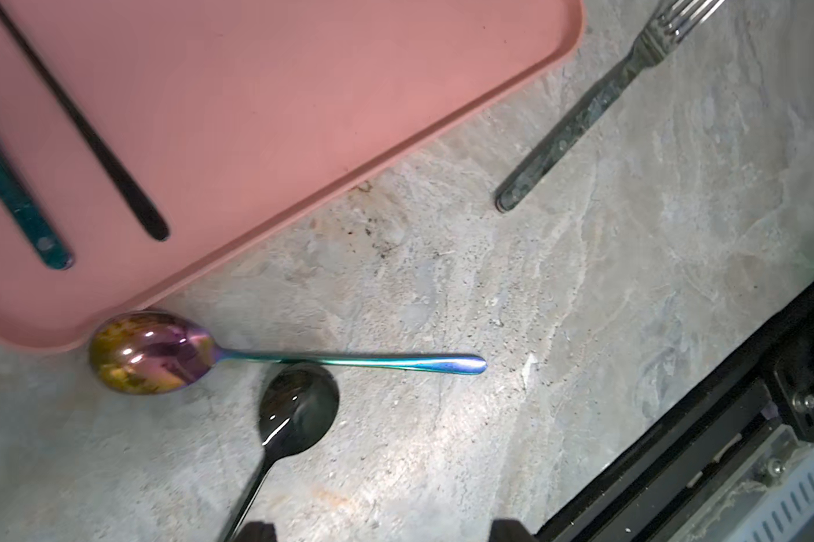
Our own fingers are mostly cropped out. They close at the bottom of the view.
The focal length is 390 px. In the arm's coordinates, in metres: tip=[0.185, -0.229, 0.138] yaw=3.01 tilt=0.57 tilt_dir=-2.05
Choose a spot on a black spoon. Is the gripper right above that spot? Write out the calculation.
Black spoon: at (299, 408)
Spot straight below the gripper: (334, 426)
Gap right in the image ≈ -0.020 m
Gap up in the image ≈ 0.013 m
Image right, in the arm's axes = (cos(yaw), sin(yaw)) = (cos(3.01), sin(3.01)) = (-0.991, 0.131)
Image up, in the arm's axes = (-sin(yaw), cos(yaw)) = (-0.131, -0.991)
Move = gap right × image right + gap up × image up = -0.020 × (-0.991, 0.131) + 0.013 × (-0.131, -0.991) = (0.018, -0.016) m
Target = tip + move = (0.185, -0.229) + (0.018, -0.016) = (0.203, -0.245) m
Distance to move = √(0.018² + (-0.016)²) = 0.024 m
Lined up (within 0.02 m)? 0.024 ≥ 0.02, so no
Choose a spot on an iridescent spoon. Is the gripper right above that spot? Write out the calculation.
Iridescent spoon: at (152, 352)
Spot straight below the gripper: (334, 426)
Gap right in the image ≈ -0.088 m
Gap up in the image ≈ 0.041 m
Image right, in the arm's axes = (cos(yaw), sin(yaw)) = (cos(3.01), sin(3.01)) = (-0.991, 0.131)
Image up, in the arm's axes = (-sin(yaw), cos(yaw)) = (-0.131, -0.991)
Move = gap right × image right + gap up × image up = -0.088 × (-0.991, 0.131) + 0.041 × (-0.131, -0.991) = (0.082, -0.052) m
Target = tip + move = (0.185, -0.229) + (0.082, -0.052) = (0.267, -0.281) m
Distance to move = √(0.082² + (-0.052)²) = 0.097 m
Lined up (within 0.02 m)? 0.097 ≥ 0.02, so no
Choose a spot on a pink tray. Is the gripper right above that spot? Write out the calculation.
Pink tray: at (256, 83)
Spot straight below the gripper: (334, 426)
Gap right in the image ≈ -0.045 m
Gap up in the image ≈ 0.182 m
Image right, in the arm's axes = (cos(yaw), sin(yaw)) = (cos(3.01), sin(3.01)) = (-0.991, 0.131)
Image up, in the arm's axes = (-sin(yaw), cos(yaw)) = (-0.131, -0.991)
Move = gap right × image right + gap up × image up = -0.045 × (-0.991, 0.131) + 0.182 × (-0.131, -0.991) = (0.021, -0.186) m
Target = tip + move = (0.185, -0.229) + (0.021, -0.186) = (0.206, -0.415) m
Distance to move = √(0.021² + (-0.186)²) = 0.187 m
Lined up (within 0.02 m)? 0.187 ≥ 0.02, so no
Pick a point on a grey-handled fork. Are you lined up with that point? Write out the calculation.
Grey-handled fork: at (673, 22)
Spot straight below the gripper: (334, 426)
Gap right in the image ≈ 0.245 m
Gap up in the image ≈ 0.264 m
Image right, in the arm's axes = (cos(yaw), sin(yaw)) = (cos(3.01), sin(3.01)) = (-0.991, 0.131)
Image up, in the arm's axes = (-sin(yaw), cos(yaw)) = (-0.131, -0.991)
Move = gap right × image right + gap up × image up = 0.245 × (-0.991, 0.131) + 0.264 × (-0.131, -0.991) = (-0.277, -0.230) m
Target = tip + move = (0.185, -0.229) + (-0.277, -0.230) = (-0.092, -0.459) m
Distance to move = √((-0.277)² + (-0.230)²) = 0.360 m
Lined up (within 0.02 m)? 0.360 ≥ 0.02, so no
